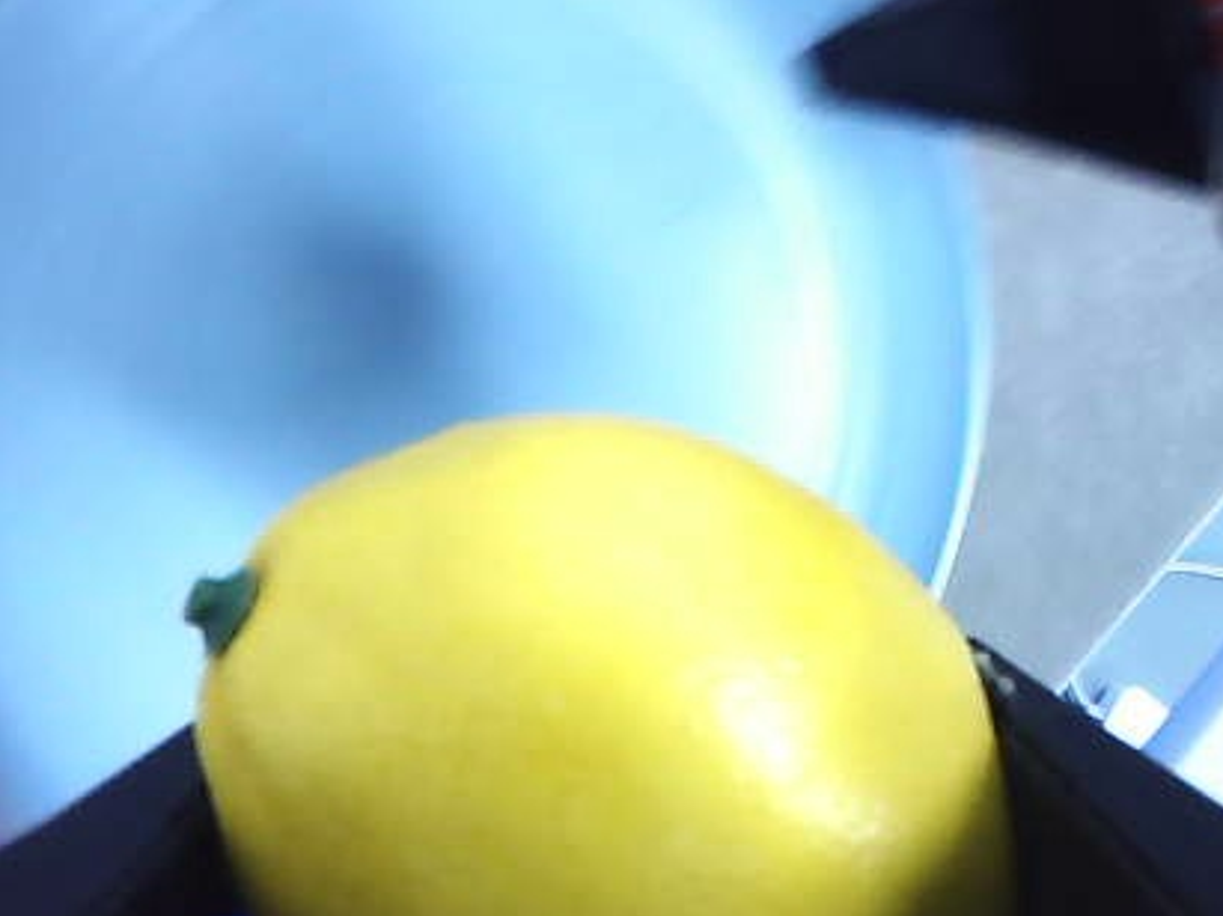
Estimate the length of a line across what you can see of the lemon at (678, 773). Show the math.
Real size ≈ 5.9 cm
Endpoints: (206, 773), (1001, 773)
Size in the image = 1001 − 206 = 795 px
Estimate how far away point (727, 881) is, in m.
0.087
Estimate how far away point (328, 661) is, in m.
0.091
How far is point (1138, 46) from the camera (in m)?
0.211
